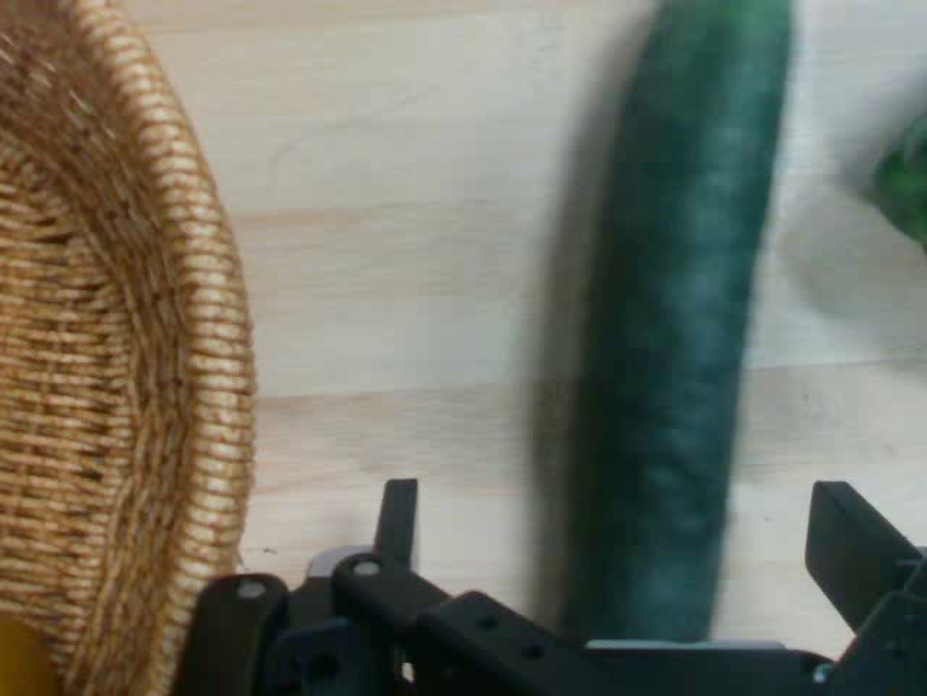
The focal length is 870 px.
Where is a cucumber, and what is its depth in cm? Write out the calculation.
Position in the image: (681, 290)
Endpoints: (589, 305), (746, 326)
Size in the image = √((746 - 589)² + (326 - 305)²) = 158 px
True size ≈ 3.6 cm
Depth = focal length · true size / size in the image = 870 · 3.6 / 158 = 19.8 cm
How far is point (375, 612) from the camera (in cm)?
12.0
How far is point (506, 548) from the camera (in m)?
0.219
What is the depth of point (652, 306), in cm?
19.1
